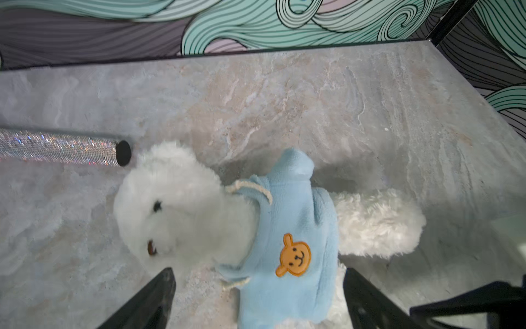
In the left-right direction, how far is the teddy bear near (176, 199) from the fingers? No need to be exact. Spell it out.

Eight centimetres to the left.

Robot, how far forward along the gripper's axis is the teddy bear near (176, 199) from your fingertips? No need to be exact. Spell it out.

Nine centimetres.

